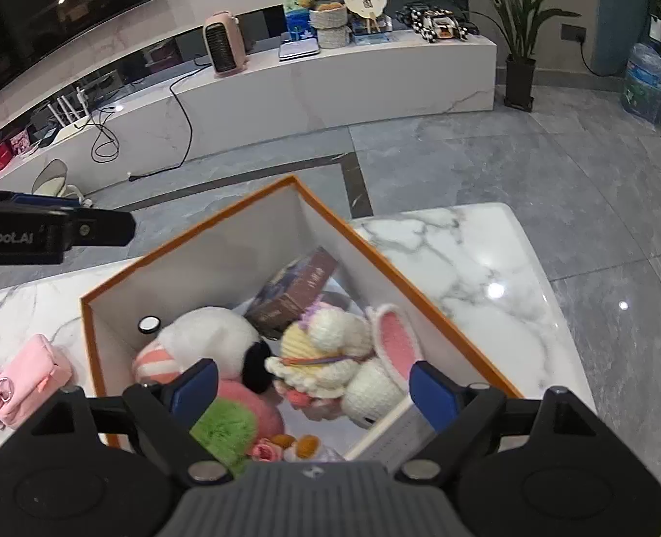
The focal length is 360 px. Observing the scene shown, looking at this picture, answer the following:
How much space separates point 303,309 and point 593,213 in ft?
3.422

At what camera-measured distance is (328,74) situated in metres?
1.169

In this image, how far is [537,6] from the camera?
0.952 m

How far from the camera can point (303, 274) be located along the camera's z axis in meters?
0.274

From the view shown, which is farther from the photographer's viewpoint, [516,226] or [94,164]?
[94,164]

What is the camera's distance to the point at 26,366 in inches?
11.76

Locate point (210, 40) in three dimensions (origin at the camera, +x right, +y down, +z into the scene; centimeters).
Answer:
(-39.9, -78.1, 101.7)

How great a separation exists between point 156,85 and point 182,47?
20.4cm

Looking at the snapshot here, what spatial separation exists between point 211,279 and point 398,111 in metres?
1.222

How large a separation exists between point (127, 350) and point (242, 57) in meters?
1.206

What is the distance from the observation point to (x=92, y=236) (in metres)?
0.140

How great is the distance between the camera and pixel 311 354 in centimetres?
24.5

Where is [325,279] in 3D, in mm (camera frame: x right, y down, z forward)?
(-4, 8, 284)

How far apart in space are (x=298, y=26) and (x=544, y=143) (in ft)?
3.406

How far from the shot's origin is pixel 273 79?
1.161m

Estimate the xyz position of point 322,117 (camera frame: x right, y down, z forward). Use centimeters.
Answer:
(-2.7, -57.3, 130.1)

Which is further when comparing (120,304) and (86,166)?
(86,166)

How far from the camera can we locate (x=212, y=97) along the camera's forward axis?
46.36 inches

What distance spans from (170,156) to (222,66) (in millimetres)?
444

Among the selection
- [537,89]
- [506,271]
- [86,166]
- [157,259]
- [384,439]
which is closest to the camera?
[384,439]

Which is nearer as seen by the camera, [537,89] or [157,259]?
[157,259]

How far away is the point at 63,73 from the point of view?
114.9 centimetres

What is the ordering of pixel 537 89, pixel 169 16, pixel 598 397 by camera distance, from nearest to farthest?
pixel 598 397
pixel 169 16
pixel 537 89
